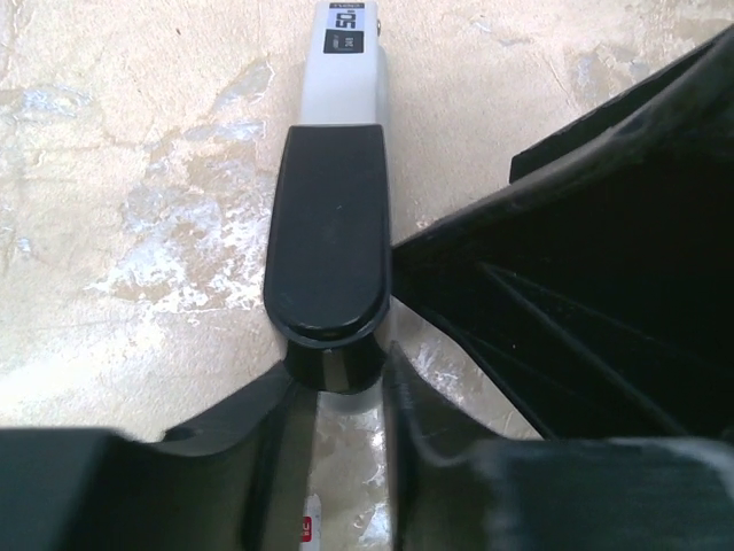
Input: Along the viewing direction, how far away is the surface at (x=279, y=79)?
[A] 4.9 inches
[B] 7.6 inches
Output: B
Input: How far from the camera would you say the surface at (x=69, y=295) is?
[A] 12.6 inches
[B] 6.5 inches
Output: B
Input: Depth of the surface at (x=562, y=378) from the viewer?
[A] 1.7 inches
[B] 6.9 inches
[C] 13.9 inches
[D] 3.5 inches
Output: D
Input: Tell me the distance from the camera to the surface at (x=127, y=265).
[A] 3.1 inches
[B] 0.7 inches
[C] 1.4 inches
[D] 6.7 inches
Output: D
Input: Of the surface at (x=178, y=150) and the surface at (x=463, y=114), which one is farther from the camera?
[A] the surface at (x=178, y=150)
[B] the surface at (x=463, y=114)
Output: B
Input: Depth estimate for the surface at (x=182, y=24), please.
[A] 1.3 inches
[B] 4.2 inches
[C] 2.3 inches
[D] 7.5 inches
Output: D
